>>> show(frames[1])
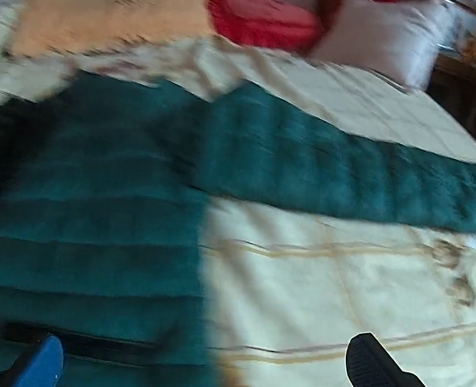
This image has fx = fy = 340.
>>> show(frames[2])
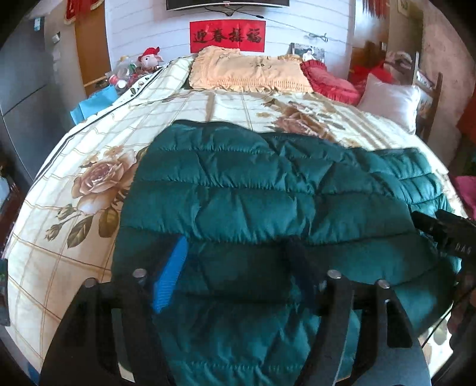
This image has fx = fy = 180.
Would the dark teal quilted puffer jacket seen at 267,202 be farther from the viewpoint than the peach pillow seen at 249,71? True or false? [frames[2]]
false

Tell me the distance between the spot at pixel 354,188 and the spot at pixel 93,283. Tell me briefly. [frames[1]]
Roughly 10 inches in a straight line.

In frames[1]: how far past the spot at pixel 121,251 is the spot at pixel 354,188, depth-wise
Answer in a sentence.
It's 4 inches deeper.

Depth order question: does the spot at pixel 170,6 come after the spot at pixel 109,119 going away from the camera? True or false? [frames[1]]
true

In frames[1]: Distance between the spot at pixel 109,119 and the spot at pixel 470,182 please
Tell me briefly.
About 18 inches.

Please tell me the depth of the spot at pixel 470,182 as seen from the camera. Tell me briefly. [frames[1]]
Close to 15 inches.

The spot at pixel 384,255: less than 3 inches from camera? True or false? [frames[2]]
false

